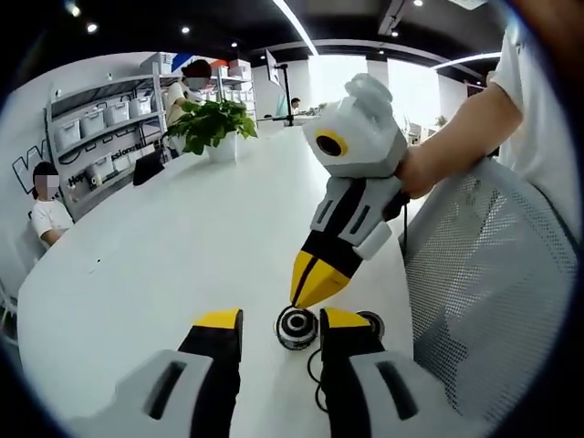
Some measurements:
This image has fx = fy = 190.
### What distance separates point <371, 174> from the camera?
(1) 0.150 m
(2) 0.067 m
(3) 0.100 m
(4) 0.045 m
(1)

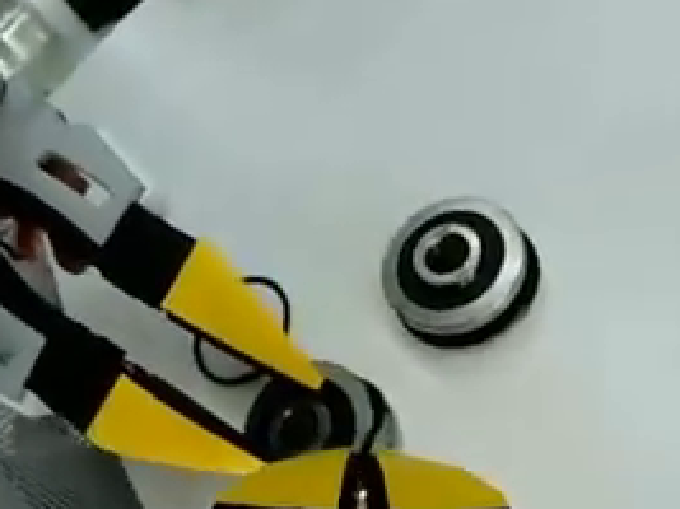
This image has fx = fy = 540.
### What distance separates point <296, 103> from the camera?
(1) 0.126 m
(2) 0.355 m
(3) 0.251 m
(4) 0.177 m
(3)

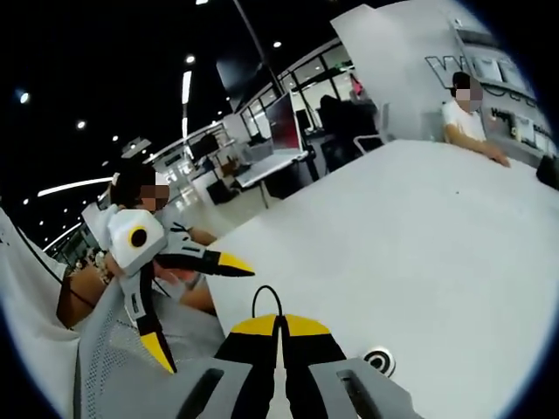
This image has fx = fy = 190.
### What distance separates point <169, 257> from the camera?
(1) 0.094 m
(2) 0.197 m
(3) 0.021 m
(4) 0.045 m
(2)

